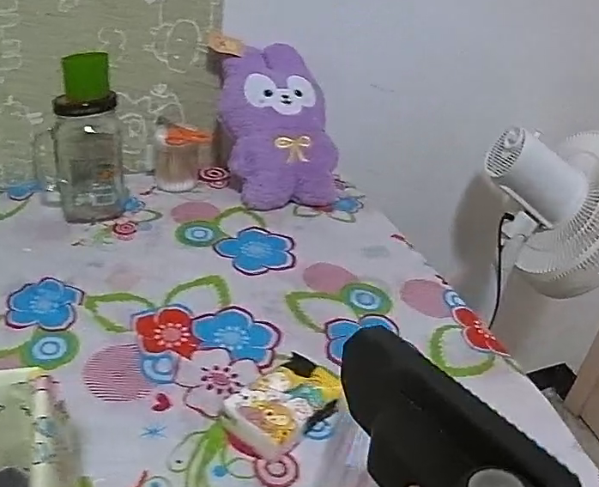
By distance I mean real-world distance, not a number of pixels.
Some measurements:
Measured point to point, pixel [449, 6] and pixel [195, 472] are 74 cm apart.
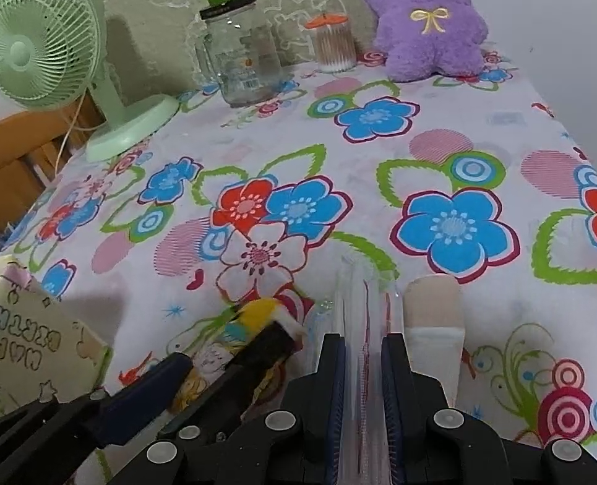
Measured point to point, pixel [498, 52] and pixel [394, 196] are 34 cm apart.
